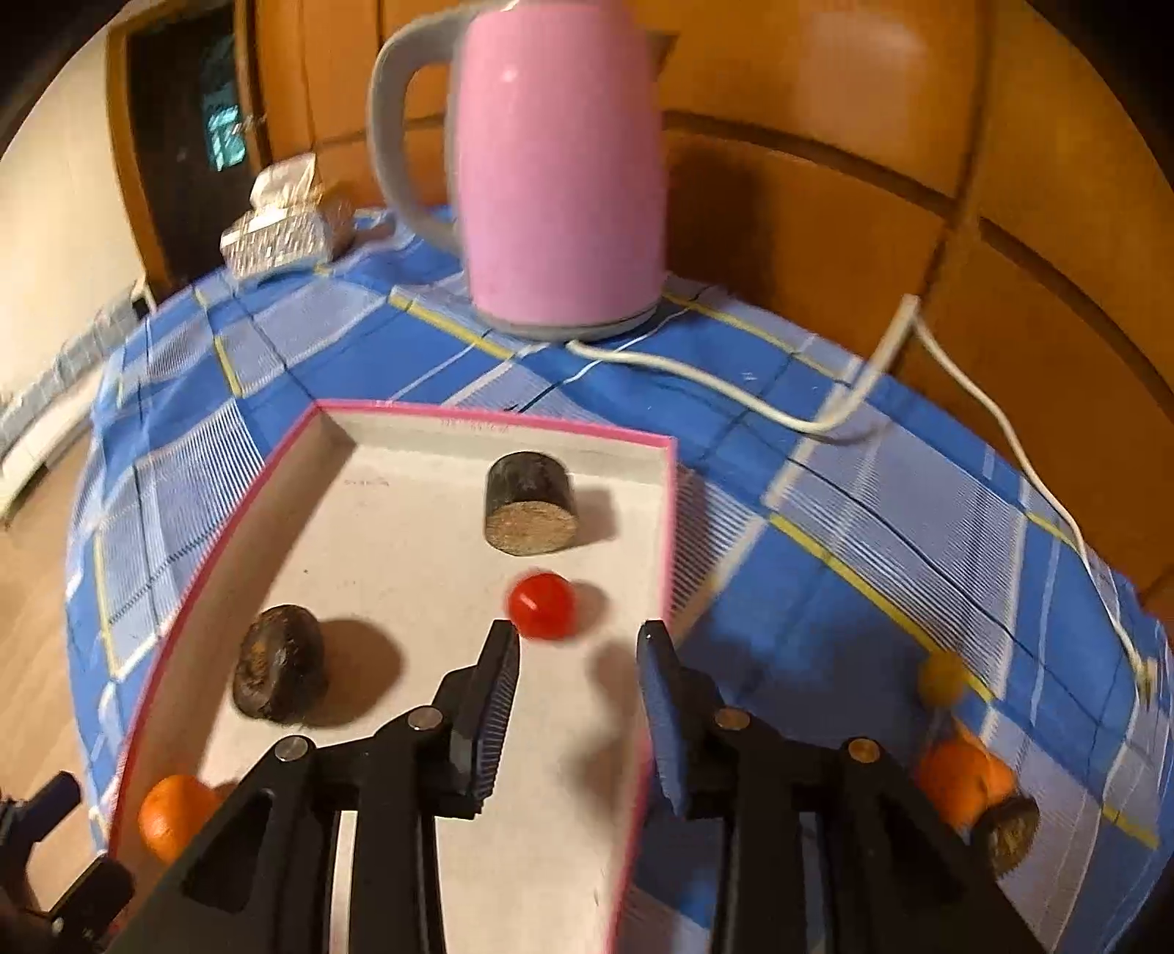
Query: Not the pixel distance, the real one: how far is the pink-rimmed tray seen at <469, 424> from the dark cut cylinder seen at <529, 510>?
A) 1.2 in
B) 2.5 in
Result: B
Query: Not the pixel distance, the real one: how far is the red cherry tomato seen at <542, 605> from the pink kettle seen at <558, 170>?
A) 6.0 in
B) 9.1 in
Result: B
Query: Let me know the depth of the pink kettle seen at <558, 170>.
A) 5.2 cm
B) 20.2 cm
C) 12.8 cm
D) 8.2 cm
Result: B
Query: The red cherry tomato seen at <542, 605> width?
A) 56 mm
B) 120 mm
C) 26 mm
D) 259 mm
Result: C
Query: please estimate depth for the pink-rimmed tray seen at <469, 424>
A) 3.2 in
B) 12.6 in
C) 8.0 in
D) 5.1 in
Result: C
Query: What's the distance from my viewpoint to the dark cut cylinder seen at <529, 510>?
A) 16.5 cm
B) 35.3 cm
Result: A
